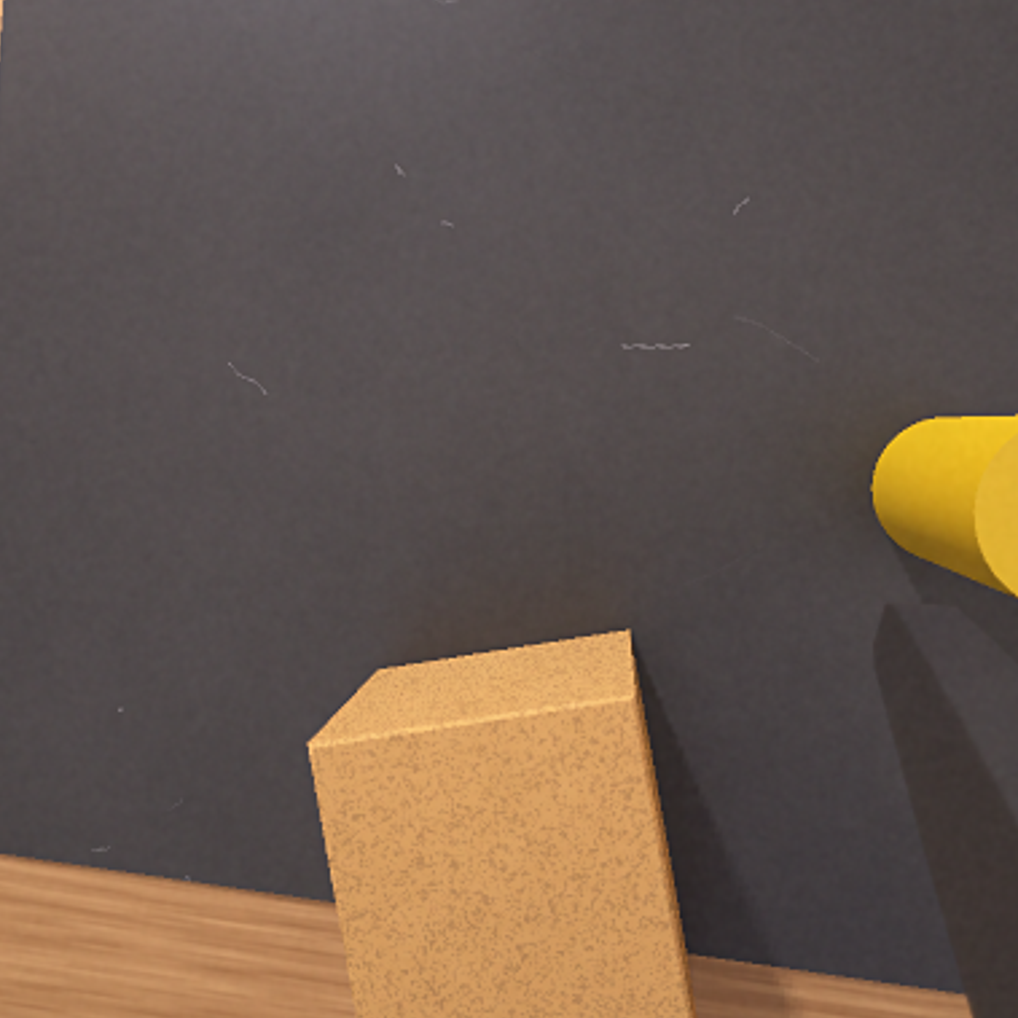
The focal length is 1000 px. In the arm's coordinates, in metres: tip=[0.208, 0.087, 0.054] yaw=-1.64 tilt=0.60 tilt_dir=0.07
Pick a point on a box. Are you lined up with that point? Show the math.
Box: at (509, 876)
Spot straight below the gripper: (529, 504)
Error right in the picture ≈ 0.002 m
Error up in the picture ≈ -0.063 m
Picture right, in the arm's axes = (cos(yaw), sin(yaw)) = (cos(-1.64), sin(-1.64)) = (-0.069, -0.998)
Picture up, in the arm's axes = (-sin(yaw), cos(yaw)) = (0.998, -0.069)
Move = error right × picture right + error up × picture up = 0.002 × (-0.069, -0.998) + (-0.063) × (0.998, -0.069) = (-0.063, 0.002) m
New position = tip + move = (0.208, 0.087) + (-0.063, 0.002) = (0.145, 0.089) m
Length of the move = √((-0.063)² + 0.002²) = 0.063 m
Lined up (within 0.02 m)? 0.063 ≥ 0.02, so no
